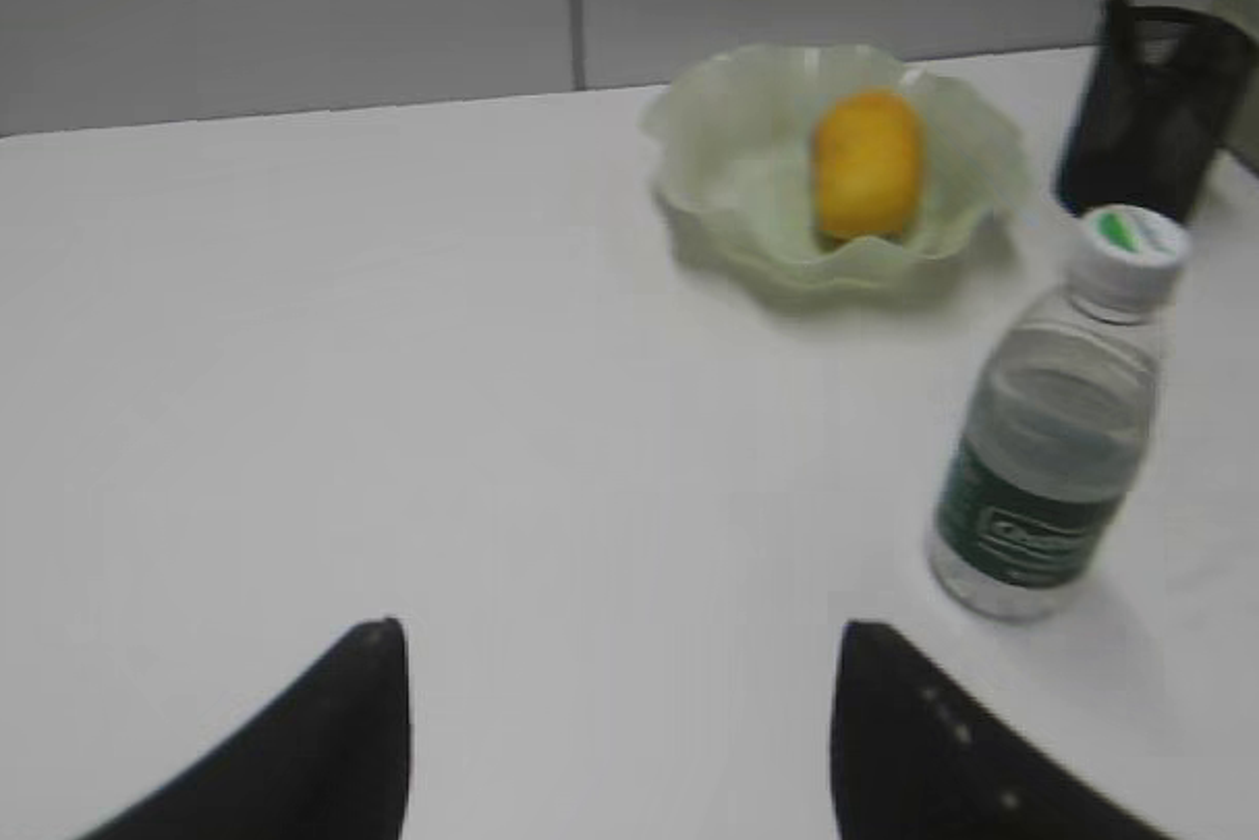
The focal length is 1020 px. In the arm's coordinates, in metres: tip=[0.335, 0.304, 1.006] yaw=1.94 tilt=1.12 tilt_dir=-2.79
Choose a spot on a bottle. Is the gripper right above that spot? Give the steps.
Bottle: pixel (1062, 405)
Spot straight below the gripper: below the image
Gap right in the image ≈ 0.153 m
Gap up in the image ≈ 0.179 m
Image right, in the arm's axes = (cos(yaw), sin(yaw)) = (cos(1.94), sin(1.94)) = (-0.361, 0.933)
Image up, in the arm's axes = (-sin(yaw), cos(yaw)) = (-0.933, -0.361)
Move = gap right * image right + gap up * image up = 0.153 * (-0.361, 0.933) + 0.179 * (-0.933, -0.361) = (-0.222, 0.078) m
Target = tip + move = (0.335, 0.304) + (-0.222, 0.078) = (0.113, 0.382) m
Length of the move = sqrt((-0.222)^2 + 0.078^2) = 0.235 m
Lined up (within 0.02 m)? 0.235 >= 0.02, so no
